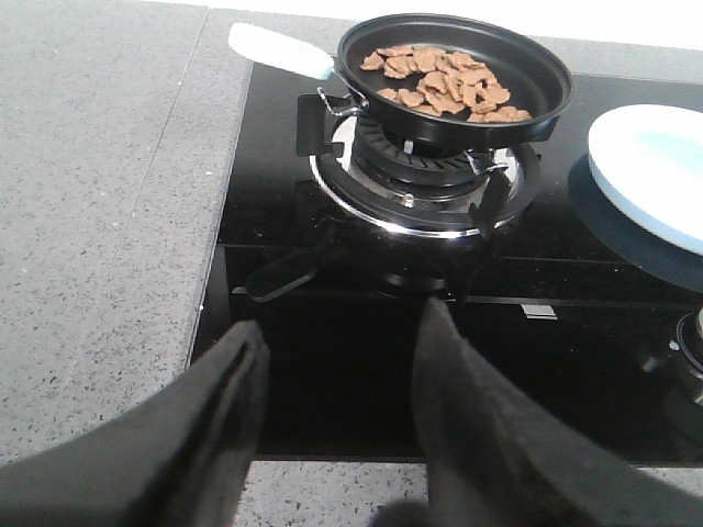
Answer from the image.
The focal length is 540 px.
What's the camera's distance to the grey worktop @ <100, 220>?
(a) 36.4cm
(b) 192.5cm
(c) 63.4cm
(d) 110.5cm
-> a
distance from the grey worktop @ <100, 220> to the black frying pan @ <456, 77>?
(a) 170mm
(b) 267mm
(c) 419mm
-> b
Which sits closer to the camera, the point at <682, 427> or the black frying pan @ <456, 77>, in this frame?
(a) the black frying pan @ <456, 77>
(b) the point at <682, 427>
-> b
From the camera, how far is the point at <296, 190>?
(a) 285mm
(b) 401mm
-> b
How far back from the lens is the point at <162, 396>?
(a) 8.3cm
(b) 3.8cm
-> a
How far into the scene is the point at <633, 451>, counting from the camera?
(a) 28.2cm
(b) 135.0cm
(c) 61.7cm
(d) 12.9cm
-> a
